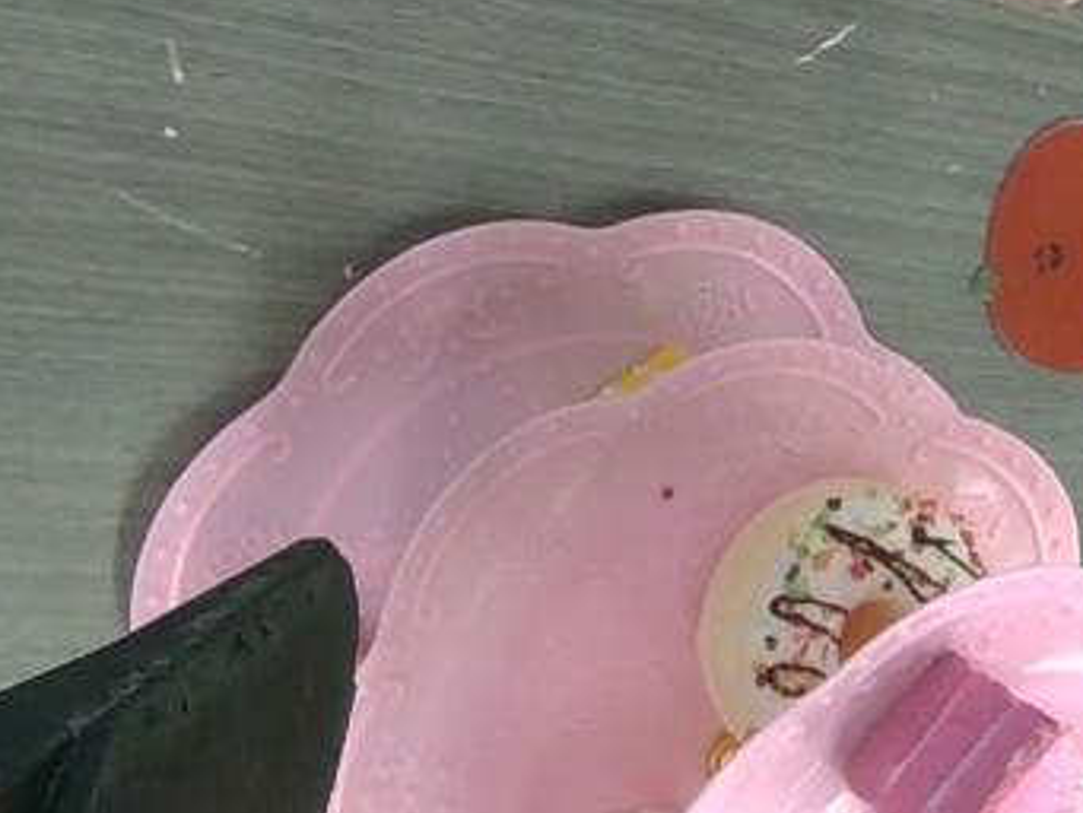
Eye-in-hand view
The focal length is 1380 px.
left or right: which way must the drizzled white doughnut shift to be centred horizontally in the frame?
Left.
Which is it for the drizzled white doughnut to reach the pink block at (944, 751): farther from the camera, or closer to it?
Closer.
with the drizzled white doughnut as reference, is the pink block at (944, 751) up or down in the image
Down.
